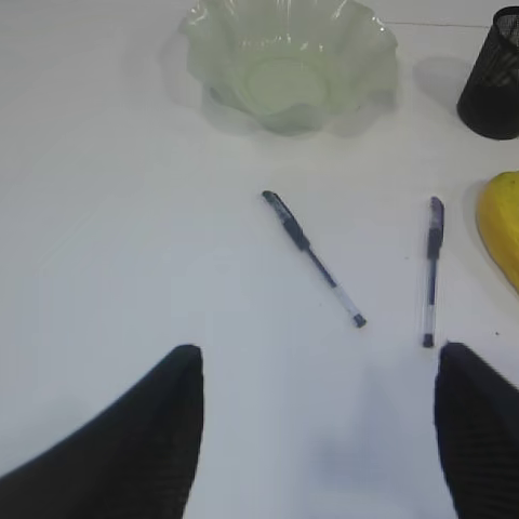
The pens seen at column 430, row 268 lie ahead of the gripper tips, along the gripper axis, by 32.3 centimeters.
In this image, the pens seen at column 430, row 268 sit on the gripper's right.
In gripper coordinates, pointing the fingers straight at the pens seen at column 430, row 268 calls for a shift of 10.1 centimeters right and 11.5 centimeters down.
